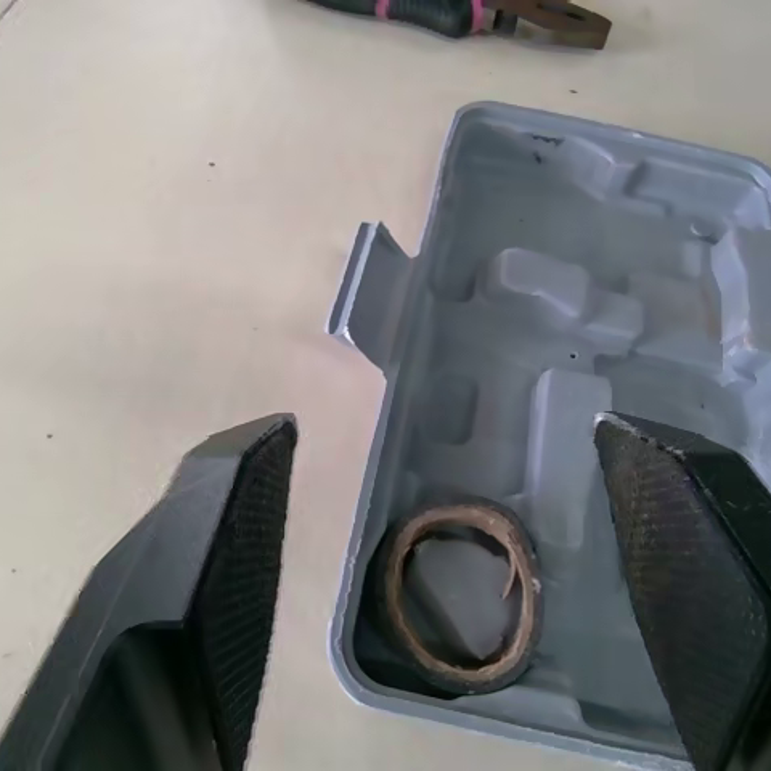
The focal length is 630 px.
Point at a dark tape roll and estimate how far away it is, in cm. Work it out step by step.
Pixel: (485, 518)
Edges: (446, 504), (474, 693)
Span in pixels = √((474 - 446)² + (693 - 504)²) = 191 px
Physical span ≈ 4.4 cm
Distance from the camera = focal length · physical span / span in pixels = 630 · 4.4 / 191 = 14.5 cm
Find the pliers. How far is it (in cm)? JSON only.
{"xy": [571, 24], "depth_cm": 26.9}
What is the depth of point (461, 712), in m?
0.133
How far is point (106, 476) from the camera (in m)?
0.172
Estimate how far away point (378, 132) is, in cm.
24.5
